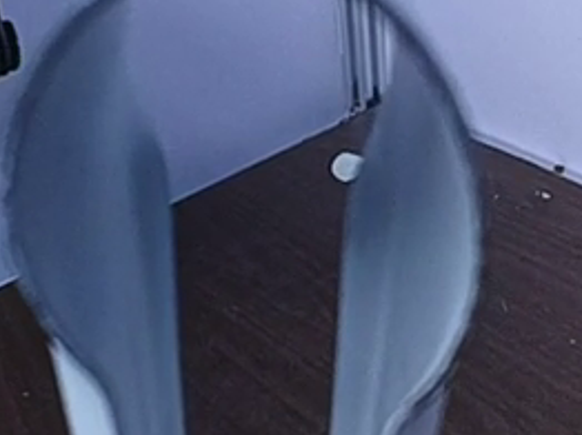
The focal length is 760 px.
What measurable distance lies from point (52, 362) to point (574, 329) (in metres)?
0.312

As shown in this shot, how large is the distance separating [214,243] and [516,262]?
0.679ft

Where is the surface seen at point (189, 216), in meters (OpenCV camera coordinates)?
(-0.075, -0.001, 0.561)

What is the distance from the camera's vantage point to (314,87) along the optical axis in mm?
704

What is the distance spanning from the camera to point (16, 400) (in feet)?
1.350

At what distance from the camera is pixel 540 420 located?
36.9 centimetres

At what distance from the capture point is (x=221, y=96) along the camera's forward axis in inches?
25.19

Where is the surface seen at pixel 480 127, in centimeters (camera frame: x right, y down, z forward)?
(16.9, -7.9, 65.5)

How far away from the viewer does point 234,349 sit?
1.435 feet

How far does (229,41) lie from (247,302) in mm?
254

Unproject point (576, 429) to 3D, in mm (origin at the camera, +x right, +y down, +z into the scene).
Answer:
(147, 109, 360)

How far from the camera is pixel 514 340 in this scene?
42.0 centimetres

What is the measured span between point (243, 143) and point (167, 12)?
147 millimetres

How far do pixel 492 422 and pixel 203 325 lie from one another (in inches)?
7.20

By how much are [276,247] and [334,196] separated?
7.3cm

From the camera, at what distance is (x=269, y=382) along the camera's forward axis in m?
0.412

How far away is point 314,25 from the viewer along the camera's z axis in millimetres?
675

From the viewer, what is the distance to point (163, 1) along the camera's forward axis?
568 mm
